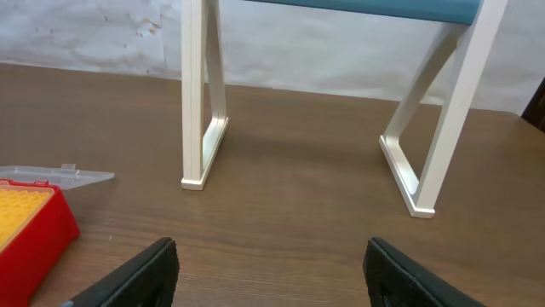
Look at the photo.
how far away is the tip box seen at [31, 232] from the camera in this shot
It's about 0.220 meters away.
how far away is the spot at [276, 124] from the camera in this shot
It's about 0.487 meters away.
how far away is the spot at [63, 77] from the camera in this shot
It's about 0.573 meters away.
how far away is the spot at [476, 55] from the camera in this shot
It's about 0.263 meters away.
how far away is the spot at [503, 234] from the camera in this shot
It's about 0.326 meters away.
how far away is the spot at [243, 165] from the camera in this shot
It's about 0.390 meters away.
